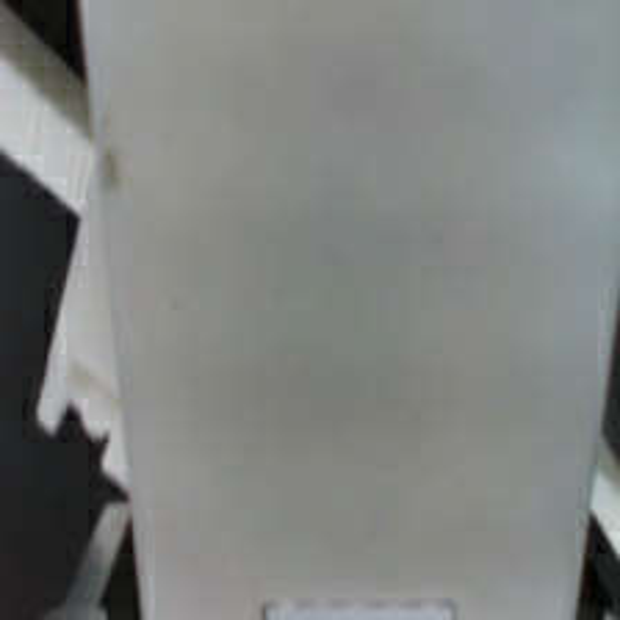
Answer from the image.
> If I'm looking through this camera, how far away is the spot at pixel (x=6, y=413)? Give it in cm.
24.6 centimeters from the camera.
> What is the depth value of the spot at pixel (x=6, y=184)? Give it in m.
The spot at pixel (x=6, y=184) sits about 0.214 meters away.
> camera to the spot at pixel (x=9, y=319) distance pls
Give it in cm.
Maybe 23.2 centimeters.
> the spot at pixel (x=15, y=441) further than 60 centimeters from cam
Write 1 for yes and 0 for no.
0
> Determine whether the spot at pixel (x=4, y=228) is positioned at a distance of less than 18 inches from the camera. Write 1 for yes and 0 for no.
1
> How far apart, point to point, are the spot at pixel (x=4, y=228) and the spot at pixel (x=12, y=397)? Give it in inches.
2.3 inches
